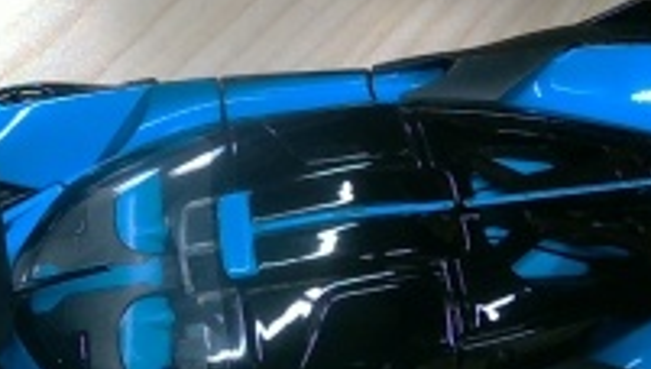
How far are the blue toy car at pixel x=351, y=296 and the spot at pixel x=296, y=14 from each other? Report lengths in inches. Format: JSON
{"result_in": 3.1}
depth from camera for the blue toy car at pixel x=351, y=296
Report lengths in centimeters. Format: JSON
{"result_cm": 8.7}
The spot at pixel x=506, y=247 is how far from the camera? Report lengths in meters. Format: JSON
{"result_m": 0.093}
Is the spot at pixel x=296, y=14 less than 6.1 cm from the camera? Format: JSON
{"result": false}
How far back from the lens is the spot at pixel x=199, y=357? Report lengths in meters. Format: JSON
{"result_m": 0.088}
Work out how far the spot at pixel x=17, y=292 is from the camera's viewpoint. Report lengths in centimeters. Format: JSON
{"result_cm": 9.3}
